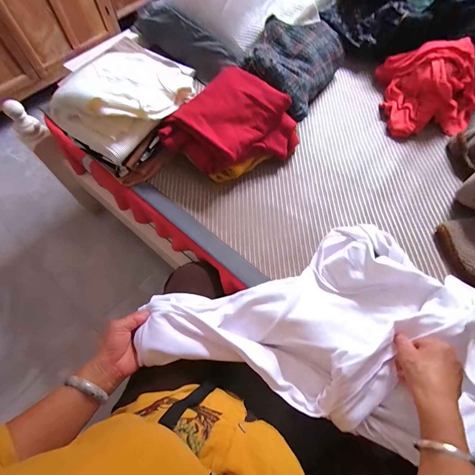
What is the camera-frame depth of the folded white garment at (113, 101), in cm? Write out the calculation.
Opposite edges: (76, 139), (162, 57)
Actual size parallel to the image plane ≈ 26.0 cm
Size in pixels = √((162 - 76)² + (139 - 57)²) = 119 px
Focal length ≈ 280 px
Distance from the camera = focal length × actual size / size in pixels = 280 × 26.0 / 119 = 61.2 cm
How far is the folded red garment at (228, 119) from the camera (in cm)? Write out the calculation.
Opposite edges: (157, 132), (296, 132)
Actual size parallel to the image plane ≈ 31.3 cm
Size in pixels = 296 - 157 = 139 px
Distance from the camera = focal length × actual size / size in pixels = 280 × 31.3 / 139 = 63.1 cm
